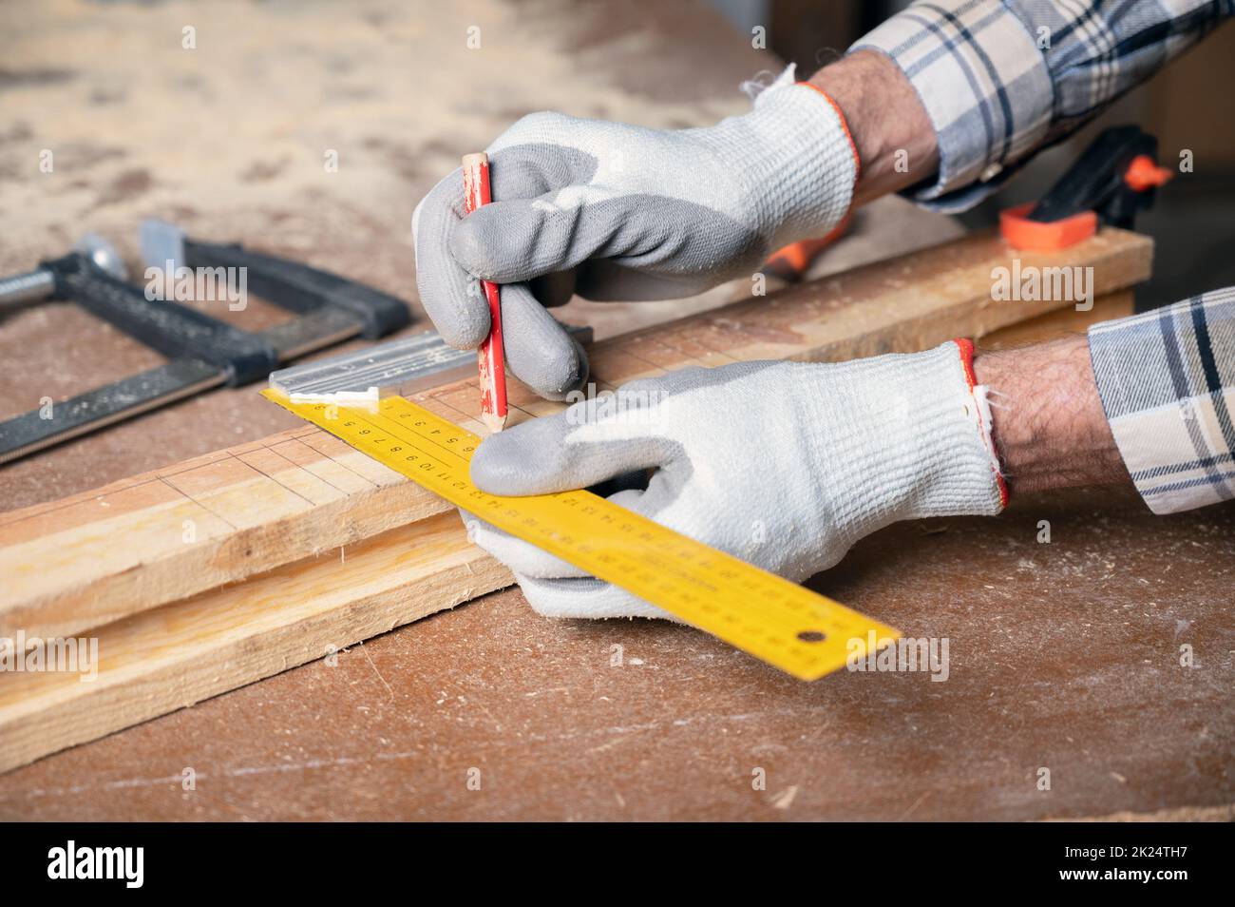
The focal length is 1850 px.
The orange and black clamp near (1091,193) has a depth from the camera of 97.2 cm.
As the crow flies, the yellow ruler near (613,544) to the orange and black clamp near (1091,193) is 43.9 cm.
